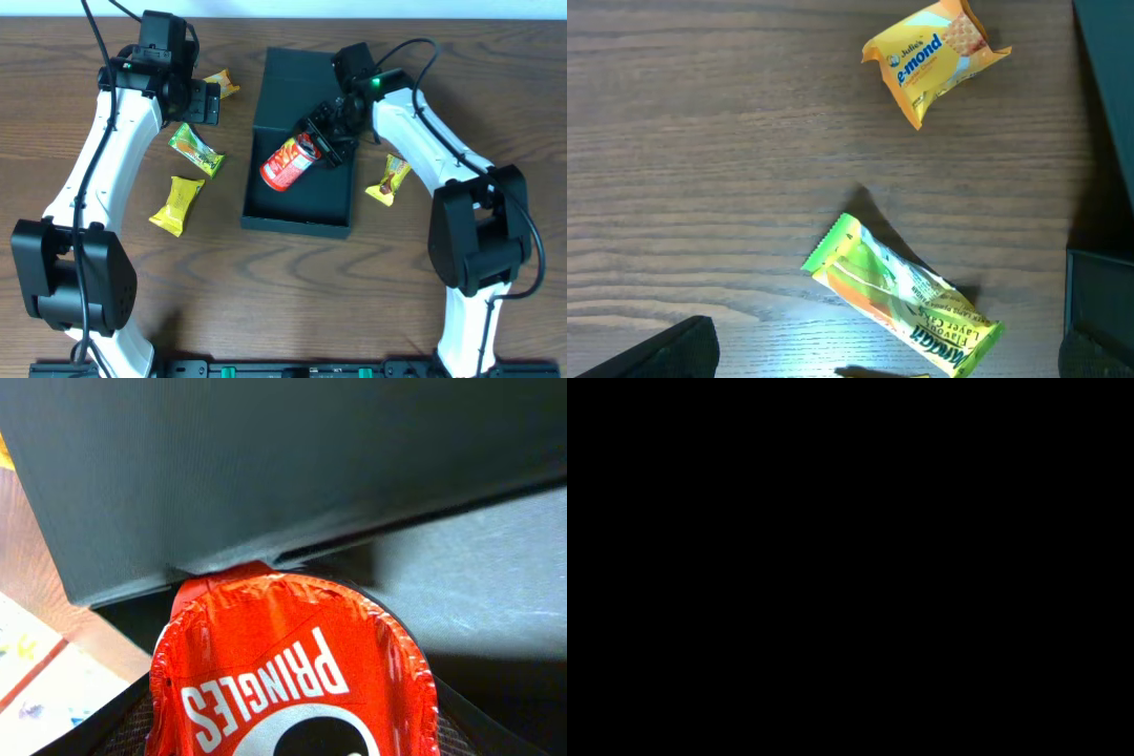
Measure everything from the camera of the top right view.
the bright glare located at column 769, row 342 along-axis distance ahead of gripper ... 4.5 in
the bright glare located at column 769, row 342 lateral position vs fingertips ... Left 3.1 in
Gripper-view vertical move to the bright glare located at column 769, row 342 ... Down
